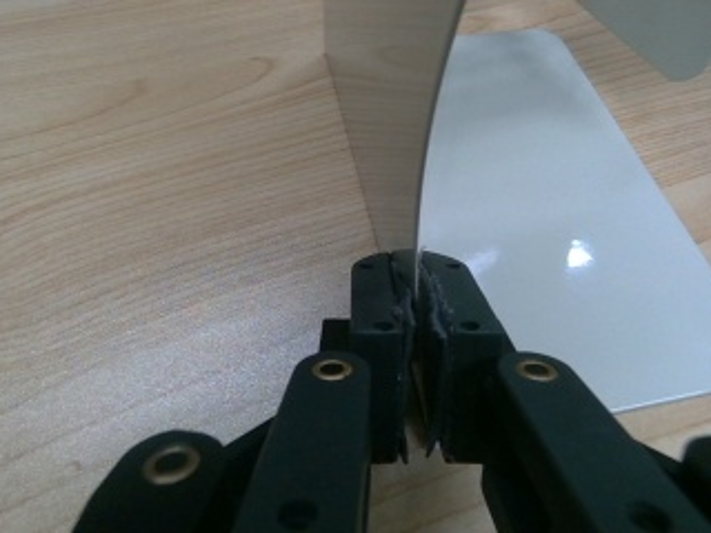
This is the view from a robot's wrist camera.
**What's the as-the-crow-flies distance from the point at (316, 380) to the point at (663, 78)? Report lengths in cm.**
I'd say 17.3 centimetres.

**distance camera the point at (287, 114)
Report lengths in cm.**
Depth: 15.1 centimetres.

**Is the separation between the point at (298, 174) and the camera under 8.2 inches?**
Yes

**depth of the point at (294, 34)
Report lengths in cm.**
Around 17.3 centimetres.

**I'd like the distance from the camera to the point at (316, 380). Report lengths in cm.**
The depth is 6.7 centimetres.

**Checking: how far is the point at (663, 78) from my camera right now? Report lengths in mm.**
Close to 168 millimetres.

